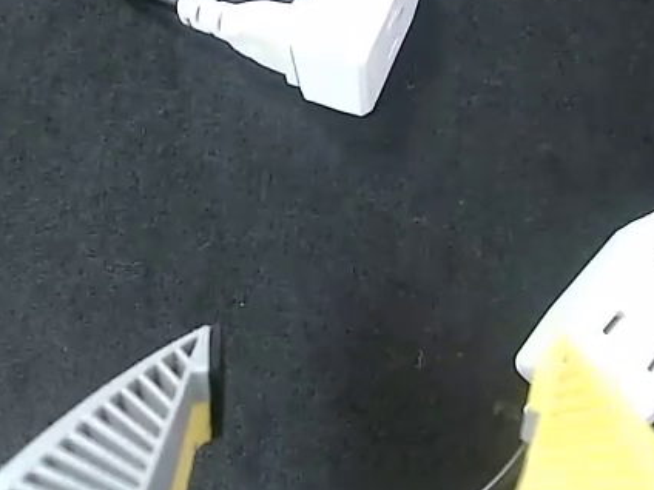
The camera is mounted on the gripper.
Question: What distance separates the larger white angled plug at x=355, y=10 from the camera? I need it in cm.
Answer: 17.2 centimeters

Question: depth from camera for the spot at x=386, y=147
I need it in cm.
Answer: 19.3 centimeters

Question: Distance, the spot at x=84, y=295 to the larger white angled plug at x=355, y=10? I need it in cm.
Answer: 10.0 centimeters

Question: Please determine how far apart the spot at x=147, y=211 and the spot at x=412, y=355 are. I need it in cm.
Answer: 7.9 centimeters

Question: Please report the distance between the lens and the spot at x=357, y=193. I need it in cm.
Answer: 18.9 centimeters

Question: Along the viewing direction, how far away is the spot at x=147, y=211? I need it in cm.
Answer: 18.5 centimeters

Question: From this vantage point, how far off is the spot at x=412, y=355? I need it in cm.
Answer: 17.9 centimeters

